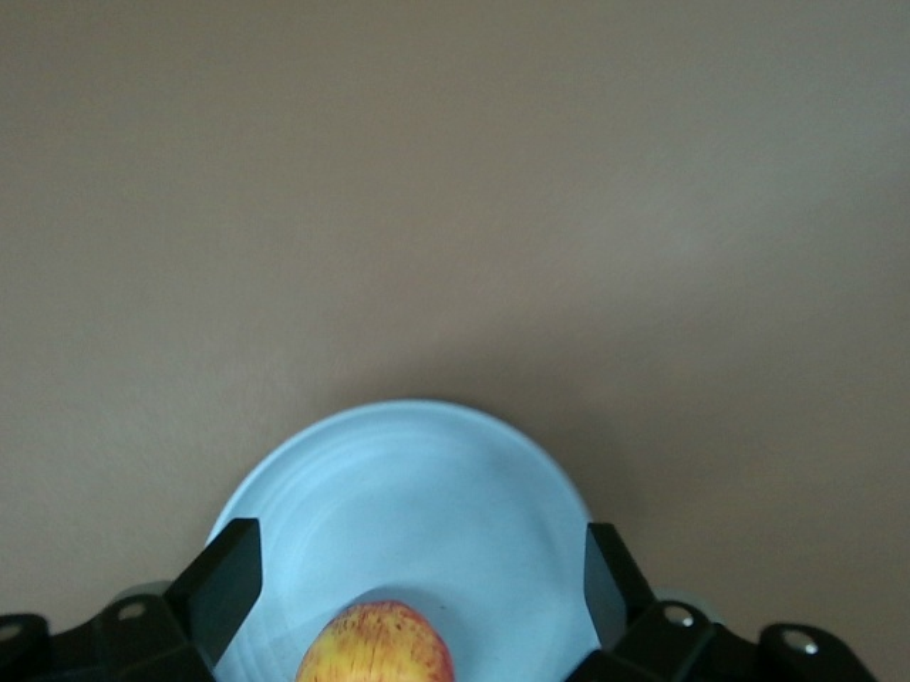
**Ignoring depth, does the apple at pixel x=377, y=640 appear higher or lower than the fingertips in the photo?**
Lower

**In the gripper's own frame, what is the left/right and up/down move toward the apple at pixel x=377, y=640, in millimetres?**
25 mm left, 69 mm down

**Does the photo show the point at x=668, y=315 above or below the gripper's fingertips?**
Above

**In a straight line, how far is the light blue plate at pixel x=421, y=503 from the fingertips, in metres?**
About 0.124 m

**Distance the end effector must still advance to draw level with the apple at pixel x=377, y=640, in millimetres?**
About 64 mm

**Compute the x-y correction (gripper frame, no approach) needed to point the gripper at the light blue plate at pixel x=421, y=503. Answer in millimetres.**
10 mm left, 30 mm down

